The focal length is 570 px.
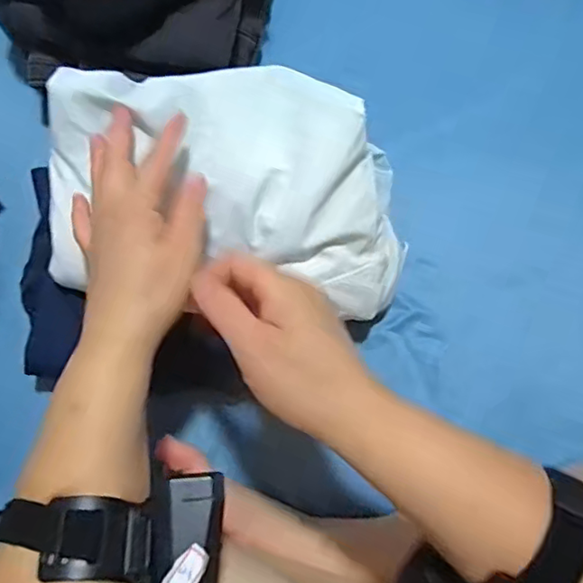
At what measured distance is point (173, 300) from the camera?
0.33 meters

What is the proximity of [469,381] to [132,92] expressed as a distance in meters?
0.38

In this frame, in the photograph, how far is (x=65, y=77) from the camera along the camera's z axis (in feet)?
1.31

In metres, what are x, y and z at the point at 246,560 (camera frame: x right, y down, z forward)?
(-0.031, 0.167, 0.386)

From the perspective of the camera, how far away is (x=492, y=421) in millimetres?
526

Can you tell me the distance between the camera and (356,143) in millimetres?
408

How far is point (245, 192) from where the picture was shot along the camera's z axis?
419mm

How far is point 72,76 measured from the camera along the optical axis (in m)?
0.40

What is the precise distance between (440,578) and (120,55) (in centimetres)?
45.1

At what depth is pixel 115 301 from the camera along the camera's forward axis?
322mm

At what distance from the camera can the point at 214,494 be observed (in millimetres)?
306

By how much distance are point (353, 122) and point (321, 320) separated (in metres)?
0.17

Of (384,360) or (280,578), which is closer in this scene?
(280,578)

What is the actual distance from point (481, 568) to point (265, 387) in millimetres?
127

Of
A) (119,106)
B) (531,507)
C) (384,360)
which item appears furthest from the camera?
(384,360)

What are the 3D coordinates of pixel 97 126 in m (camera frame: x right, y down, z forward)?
(-0.141, -0.120, 0.393)

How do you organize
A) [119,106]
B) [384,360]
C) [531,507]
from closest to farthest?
1. [531,507]
2. [119,106]
3. [384,360]

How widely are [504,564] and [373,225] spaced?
24.3cm

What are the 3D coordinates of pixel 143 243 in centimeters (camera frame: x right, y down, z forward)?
(-8.7, -3.0, 32.8)

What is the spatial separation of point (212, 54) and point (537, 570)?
17.49 inches

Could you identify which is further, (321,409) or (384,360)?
(384,360)

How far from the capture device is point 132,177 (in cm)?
34.5
